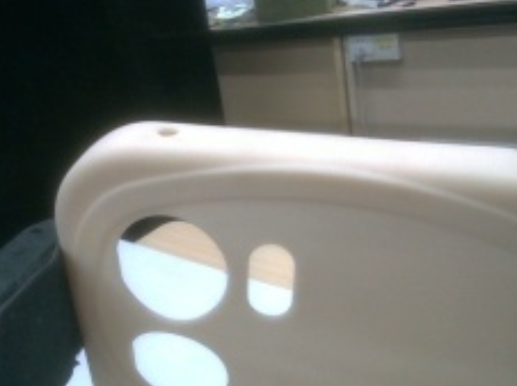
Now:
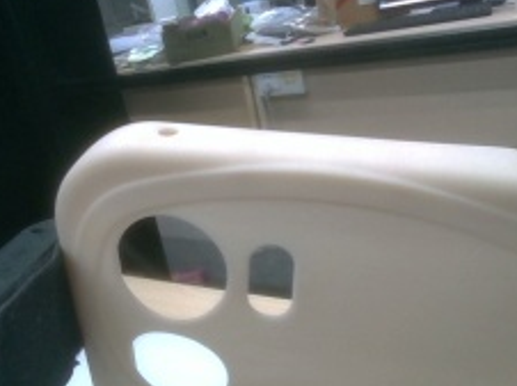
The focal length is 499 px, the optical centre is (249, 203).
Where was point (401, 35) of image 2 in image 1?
[516, 0]
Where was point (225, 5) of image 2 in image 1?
out of view
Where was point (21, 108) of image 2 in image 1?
[113, 61]
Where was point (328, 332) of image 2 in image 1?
moved
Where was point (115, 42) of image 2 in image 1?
out of view
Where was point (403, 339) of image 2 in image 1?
moved
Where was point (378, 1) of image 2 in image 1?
out of view
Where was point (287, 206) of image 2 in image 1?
moved
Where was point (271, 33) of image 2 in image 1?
out of view
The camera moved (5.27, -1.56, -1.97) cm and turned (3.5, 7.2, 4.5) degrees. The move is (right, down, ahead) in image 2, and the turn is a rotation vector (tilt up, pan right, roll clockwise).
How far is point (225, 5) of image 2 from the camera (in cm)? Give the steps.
Same point in image 1: out of view, so can't triangulate
Depth: about 194.5 cm
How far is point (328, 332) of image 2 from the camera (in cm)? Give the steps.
Same point in image 1: it moved, so can't triangulate
Depth: about 7.8 cm
